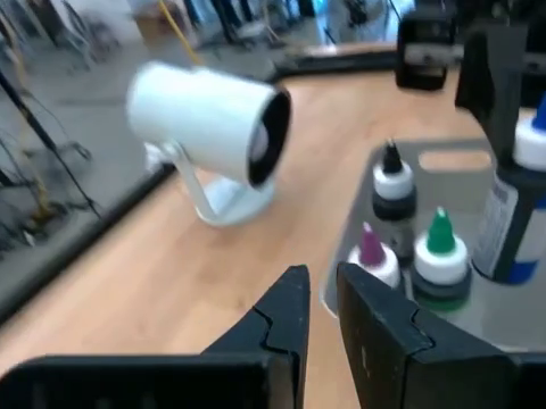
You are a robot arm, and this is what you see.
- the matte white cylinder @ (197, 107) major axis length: 17 cm
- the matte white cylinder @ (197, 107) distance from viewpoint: 36 cm
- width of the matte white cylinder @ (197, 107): 9 cm
